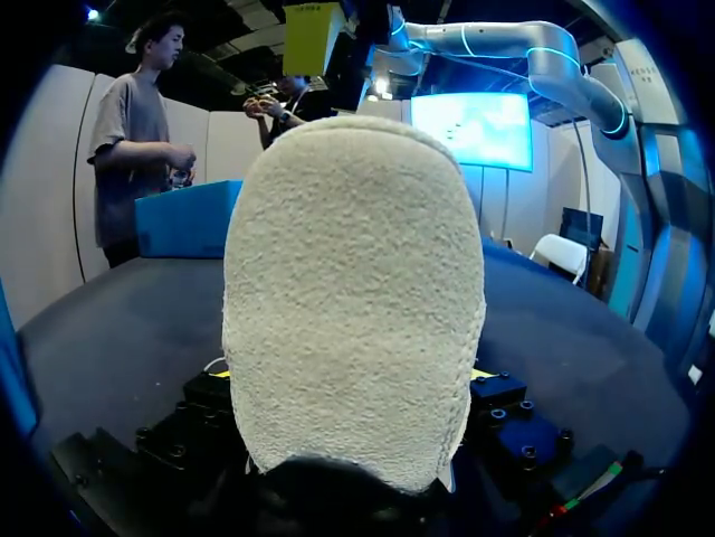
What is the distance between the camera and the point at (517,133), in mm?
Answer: Approx. 1224 millimeters.
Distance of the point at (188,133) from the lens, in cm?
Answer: Approx. 158.4 centimeters.
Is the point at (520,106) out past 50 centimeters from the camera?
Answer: Yes.
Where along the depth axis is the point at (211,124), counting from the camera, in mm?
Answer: Approx. 1804 millimeters.
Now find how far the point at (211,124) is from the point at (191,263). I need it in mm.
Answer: Approx. 2470 millimeters.
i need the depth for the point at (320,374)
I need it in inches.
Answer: Approx. 1.8 inches.
